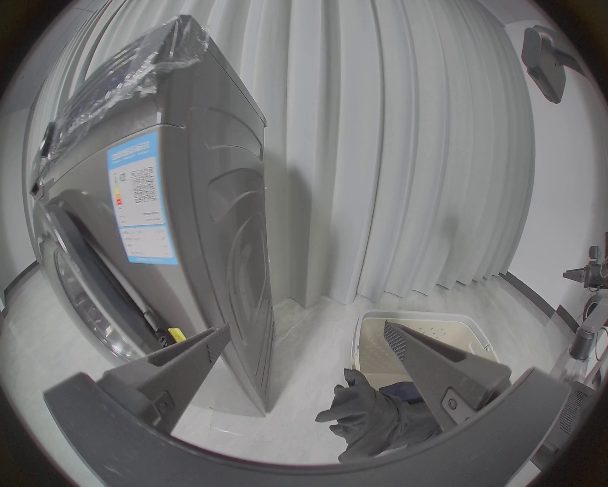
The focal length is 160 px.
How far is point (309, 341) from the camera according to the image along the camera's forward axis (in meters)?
0.664

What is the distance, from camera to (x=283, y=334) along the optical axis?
69.3 centimetres

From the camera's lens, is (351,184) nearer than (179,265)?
No

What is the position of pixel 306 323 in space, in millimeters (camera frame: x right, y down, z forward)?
(14, 391, 761)

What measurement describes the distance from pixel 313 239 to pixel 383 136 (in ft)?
1.783

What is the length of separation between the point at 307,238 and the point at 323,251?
0.431 feet

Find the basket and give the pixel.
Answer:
(381, 333)

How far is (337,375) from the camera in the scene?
0.517 meters

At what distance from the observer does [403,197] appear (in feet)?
2.066

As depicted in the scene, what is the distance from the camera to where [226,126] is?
0.582 feet

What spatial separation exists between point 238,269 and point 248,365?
7.72 inches

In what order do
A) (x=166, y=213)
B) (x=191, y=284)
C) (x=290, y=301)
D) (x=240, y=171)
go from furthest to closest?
(x=290, y=301), (x=240, y=171), (x=191, y=284), (x=166, y=213)

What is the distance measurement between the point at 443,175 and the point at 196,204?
38.61 inches

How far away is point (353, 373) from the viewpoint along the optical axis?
250 millimetres

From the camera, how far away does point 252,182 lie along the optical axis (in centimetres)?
33.0

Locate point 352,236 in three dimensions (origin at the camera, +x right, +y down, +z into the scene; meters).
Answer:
(0.217, -0.033, 0.718)

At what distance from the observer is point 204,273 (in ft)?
0.493

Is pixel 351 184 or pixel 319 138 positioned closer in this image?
pixel 319 138
